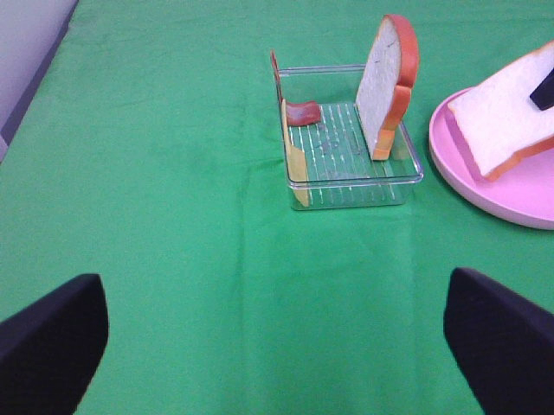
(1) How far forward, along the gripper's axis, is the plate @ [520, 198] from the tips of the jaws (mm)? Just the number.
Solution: 308
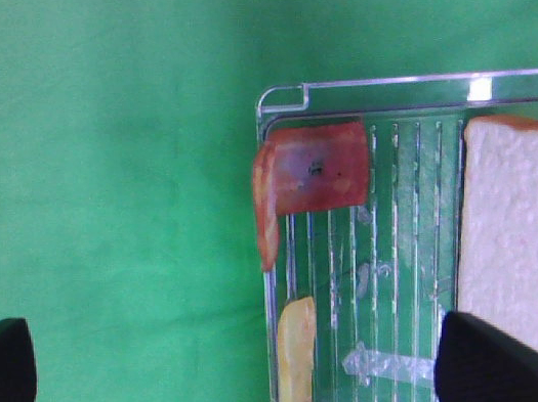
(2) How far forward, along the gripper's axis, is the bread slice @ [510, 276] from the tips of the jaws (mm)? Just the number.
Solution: 97
